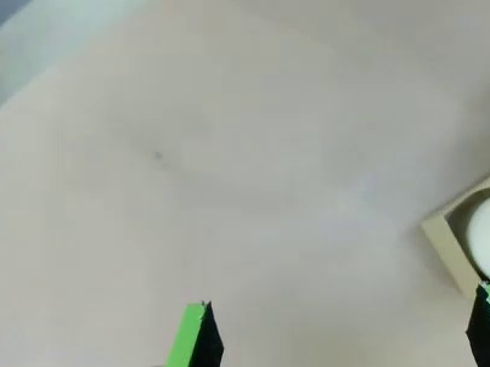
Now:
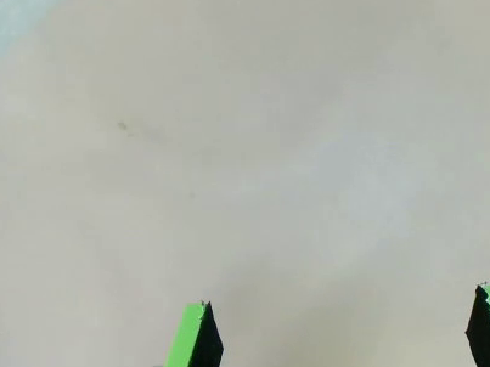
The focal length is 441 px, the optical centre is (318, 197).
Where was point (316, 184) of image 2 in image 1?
[330, 242]
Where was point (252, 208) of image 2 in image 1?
[265, 252]
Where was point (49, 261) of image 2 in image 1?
[75, 258]
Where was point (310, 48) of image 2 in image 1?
[350, 107]
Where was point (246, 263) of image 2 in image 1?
[249, 301]
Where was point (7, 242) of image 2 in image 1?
[42, 232]
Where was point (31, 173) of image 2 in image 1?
[73, 175]
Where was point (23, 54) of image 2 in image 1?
[84, 61]
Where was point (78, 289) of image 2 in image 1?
[96, 289]
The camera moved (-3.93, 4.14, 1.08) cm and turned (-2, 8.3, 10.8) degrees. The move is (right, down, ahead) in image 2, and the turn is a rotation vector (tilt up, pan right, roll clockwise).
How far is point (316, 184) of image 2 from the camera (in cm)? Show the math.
In image 1: (330, 242)
Lens distortion: small
Corrected for the turn = (330, 242) rotated by (2, -8.3, -10.8) degrees = (273, 230)
Disparity in y = 230 - 184 = 46 px
Pixels from centre = 230 - 197 = 33 px
Depth = (focal length * move down - pixels from centre * move ahead) / disparity = (441 * 4.14 - 33 * 1.08) / 46 = (1825.74 - 35.64) / 46 = 1790.1 / 46 = 38.9 cm
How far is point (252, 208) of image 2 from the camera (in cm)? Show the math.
In image 1: (265, 252)
Lens distortion: small
Corrected for the turn = (265, 252) rotated by (2, -8.3, -10.8) degrees = (210, 253)
Disparity in y = 253 - 208 = 45 px
Pixels from centre = 253 - 197 = 56 px
Depth = (focal length * move down - pixels from centre * move ahead) / disparity = (441 * 4.14 - 56 * 1.08) / 45 = (1825.74 - 60.48) / 45 = 1765.26 / 45 = 39.2 cm
